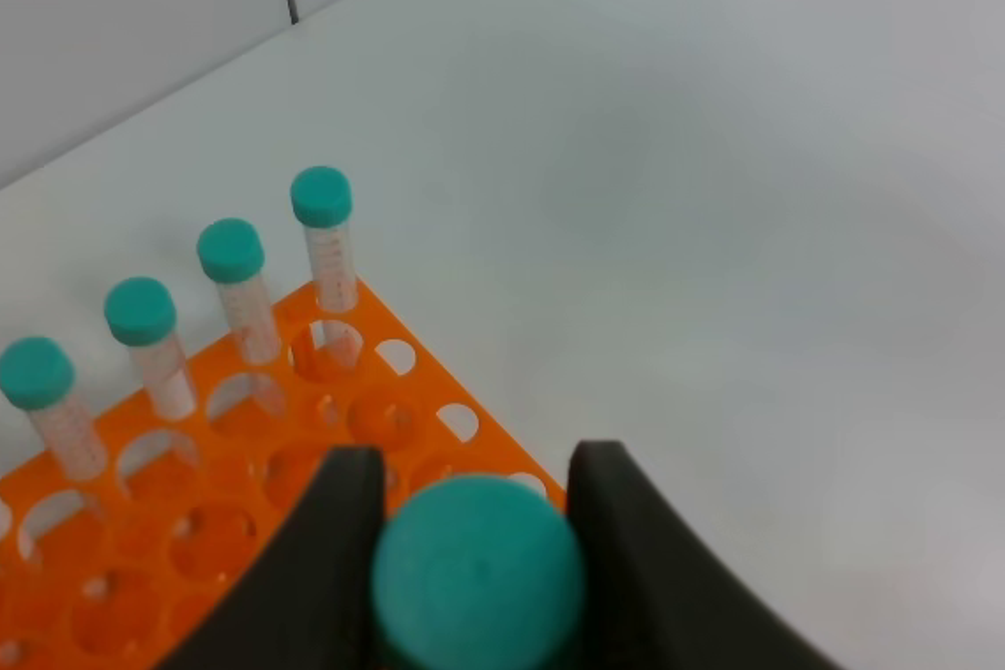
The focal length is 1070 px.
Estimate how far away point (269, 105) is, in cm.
57.2
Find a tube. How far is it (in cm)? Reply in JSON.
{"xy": [479, 580], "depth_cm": 9.7}
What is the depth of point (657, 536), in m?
0.10
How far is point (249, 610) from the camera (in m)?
0.09
